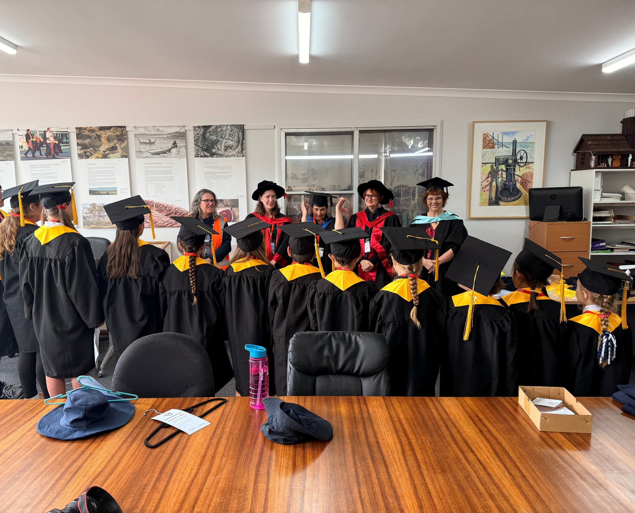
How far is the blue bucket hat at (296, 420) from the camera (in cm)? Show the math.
Edges: (266, 411), (333, 432)
Actual size ≈ 21.5 cm
Apparent size = sqrt((333 - 266)^2 + (432 - 411)^2) = 70 px
Focal length ≈ 400 px
Distance from the camera = focal length * actual size / apparent size = 400 * 21.5 / 70 = 122.9 cm
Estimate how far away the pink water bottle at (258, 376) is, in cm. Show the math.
Edges: (255, 345), (261, 409)
Actual size ≈ 22.7 cm
Apparent size = sqrt((261 - 255)^2 + (409 - 345)^2) = 64 px
Distance from the camera = focal length * actual size / apparent size = 400 * 22.7 / 64 = 141.9 cm
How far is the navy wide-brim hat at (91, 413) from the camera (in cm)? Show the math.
Edges: (36, 428), (133, 406)
Actual size ≈ 32.1 cm
Apparent size = sqrt((133 - 36)^2 + (428 - 406)^2) = 99 px
Distance from the camera = focal length * actual size / apparent size = 400 * 32.1 / 99 = 129.7 cm
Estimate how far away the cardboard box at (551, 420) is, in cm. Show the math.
Edges: (522, 407), (588, 411)
Actual size ≈ 21.2 cm
Apparent size = sqrt((588 - 522)^2 + (411 - 407)^2) = 66 px
Distance from the camera = focal length * actual size / apparent size = 400 * 21.2 / 66 = 128.5 cm
